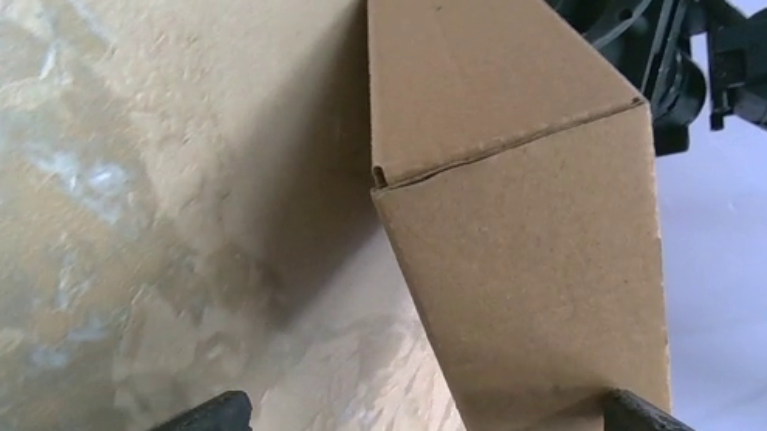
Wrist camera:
### From the tips of the fingers, how far is it to the box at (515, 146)?
a: 7cm b: 29cm c: 14cm
a: 7cm

